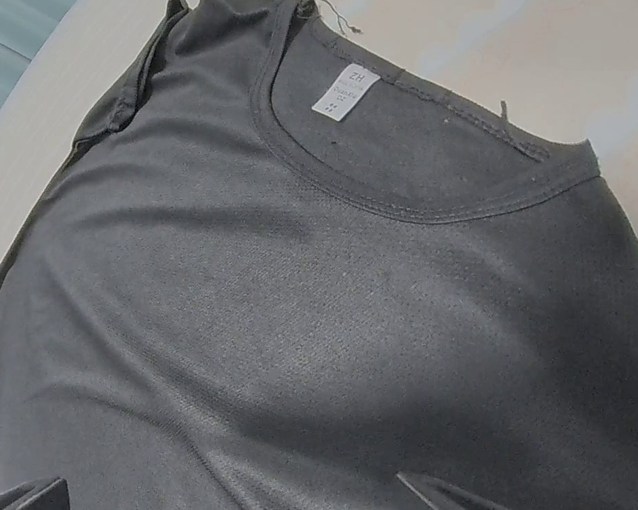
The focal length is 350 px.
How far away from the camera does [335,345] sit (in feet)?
0.431

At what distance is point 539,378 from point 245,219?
138mm

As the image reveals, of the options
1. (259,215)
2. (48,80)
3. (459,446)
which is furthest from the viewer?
(48,80)

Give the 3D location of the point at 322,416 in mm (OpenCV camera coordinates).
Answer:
(3, 59, 122)

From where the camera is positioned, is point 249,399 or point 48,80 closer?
point 249,399

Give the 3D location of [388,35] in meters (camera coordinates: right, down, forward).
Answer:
(0.041, -0.115, 0.178)

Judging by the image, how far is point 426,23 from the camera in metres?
0.171

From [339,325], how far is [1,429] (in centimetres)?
36.2

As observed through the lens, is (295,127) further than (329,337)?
Yes

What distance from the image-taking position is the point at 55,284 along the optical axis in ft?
0.794

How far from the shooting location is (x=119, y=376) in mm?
172

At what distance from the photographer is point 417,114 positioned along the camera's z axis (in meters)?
0.153

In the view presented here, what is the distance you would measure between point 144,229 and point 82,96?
12.76 inches

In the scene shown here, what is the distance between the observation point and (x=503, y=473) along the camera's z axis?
0.093m

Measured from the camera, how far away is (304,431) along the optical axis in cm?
12.2

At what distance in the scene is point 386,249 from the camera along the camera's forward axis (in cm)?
13.7

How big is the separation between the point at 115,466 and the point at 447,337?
18.3cm

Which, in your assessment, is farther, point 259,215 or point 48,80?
point 48,80

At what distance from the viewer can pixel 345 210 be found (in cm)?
15.0

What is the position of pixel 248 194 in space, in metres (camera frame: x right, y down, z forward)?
(-0.035, -0.031, 0.176)

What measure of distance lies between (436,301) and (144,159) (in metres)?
0.216

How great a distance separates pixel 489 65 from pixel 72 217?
31.7cm

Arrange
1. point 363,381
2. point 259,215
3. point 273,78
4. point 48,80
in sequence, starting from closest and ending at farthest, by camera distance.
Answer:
1. point 363,381
2. point 259,215
3. point 273,78
4. point 48,80
